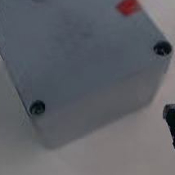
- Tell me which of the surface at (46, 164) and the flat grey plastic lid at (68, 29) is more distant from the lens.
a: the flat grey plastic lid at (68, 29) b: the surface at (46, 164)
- b
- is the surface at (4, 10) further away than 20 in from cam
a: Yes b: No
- b
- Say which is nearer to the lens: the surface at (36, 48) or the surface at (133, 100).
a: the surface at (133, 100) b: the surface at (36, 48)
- b
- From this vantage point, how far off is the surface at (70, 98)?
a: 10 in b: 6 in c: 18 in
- b
